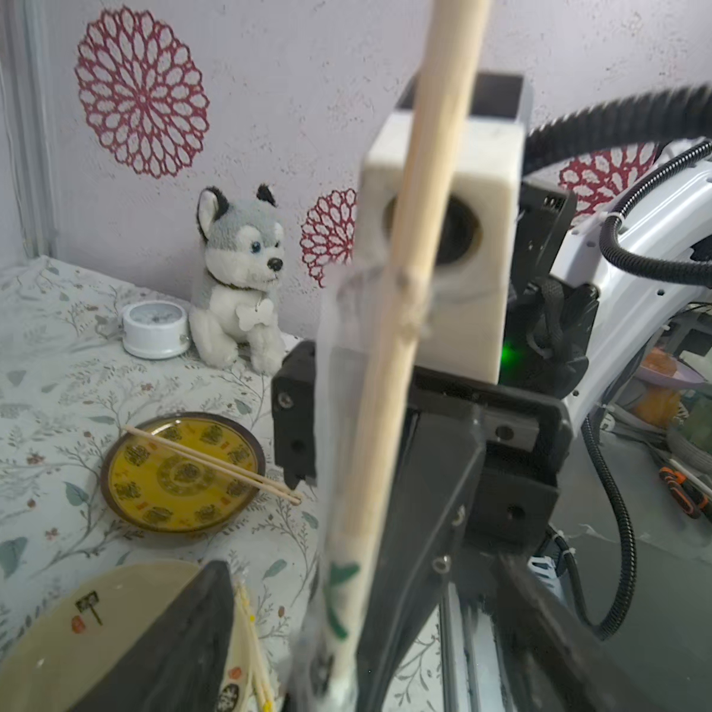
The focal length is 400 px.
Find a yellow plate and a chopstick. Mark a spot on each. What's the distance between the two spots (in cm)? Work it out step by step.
Yellow plate: at (167, 493), depth ≈ 39.2 cm
Chopstick: at (226, 468), depth ≈ 41.3 cm
Difference across the image ≈ 5.3 cm
Depth difference = 41.3 - 39.2 = 2.1 cm
Distance = sqrt(difference across the image^2 + depth difference^2) = sqrt(5.3^2 + 2.1^2) = 5.7 cm
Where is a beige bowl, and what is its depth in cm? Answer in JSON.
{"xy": [67, 651], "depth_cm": 26.8}
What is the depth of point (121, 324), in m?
0.547
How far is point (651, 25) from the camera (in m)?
0.504
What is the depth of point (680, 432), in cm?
71.1
